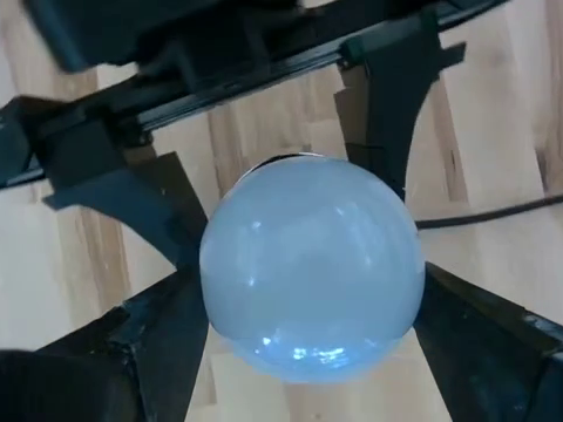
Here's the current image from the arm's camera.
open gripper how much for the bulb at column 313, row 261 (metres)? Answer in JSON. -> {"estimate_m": 0.053}
